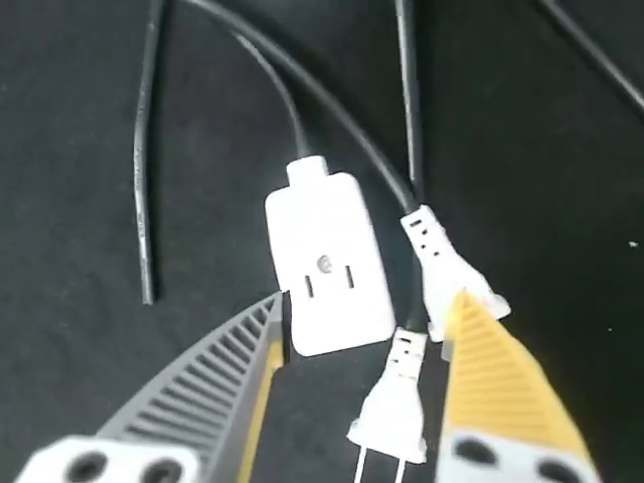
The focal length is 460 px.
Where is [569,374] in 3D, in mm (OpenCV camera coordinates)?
(81, 44, 144)

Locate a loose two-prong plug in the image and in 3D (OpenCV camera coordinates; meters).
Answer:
(390, 408), at (0.025, 0.053, 0.142)

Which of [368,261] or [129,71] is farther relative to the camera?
[129,71]

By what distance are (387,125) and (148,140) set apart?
0.080 meters

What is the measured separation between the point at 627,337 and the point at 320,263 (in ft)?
0.323

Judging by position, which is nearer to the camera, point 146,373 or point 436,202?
point 436,202

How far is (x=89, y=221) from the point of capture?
0.531 feet

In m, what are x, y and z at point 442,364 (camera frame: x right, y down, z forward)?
(0.043, 0.042, 0.150)

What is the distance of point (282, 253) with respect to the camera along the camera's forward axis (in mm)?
127

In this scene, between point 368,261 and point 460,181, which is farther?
point 460,181

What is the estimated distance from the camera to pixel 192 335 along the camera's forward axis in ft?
0.529

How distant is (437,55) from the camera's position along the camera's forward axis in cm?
13.9

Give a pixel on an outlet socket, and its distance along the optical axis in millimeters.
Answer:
(327,262), 124 millimeters

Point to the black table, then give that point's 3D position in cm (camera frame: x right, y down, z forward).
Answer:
(523,151), at (6.4, -2.5, 13.8)

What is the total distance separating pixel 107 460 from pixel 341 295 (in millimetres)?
67

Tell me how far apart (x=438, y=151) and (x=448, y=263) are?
3.5 cm

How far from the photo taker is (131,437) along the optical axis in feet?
0.256

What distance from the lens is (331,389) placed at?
0.513 feet

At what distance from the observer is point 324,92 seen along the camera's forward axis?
0.476 ft

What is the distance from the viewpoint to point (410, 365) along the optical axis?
14.6cm
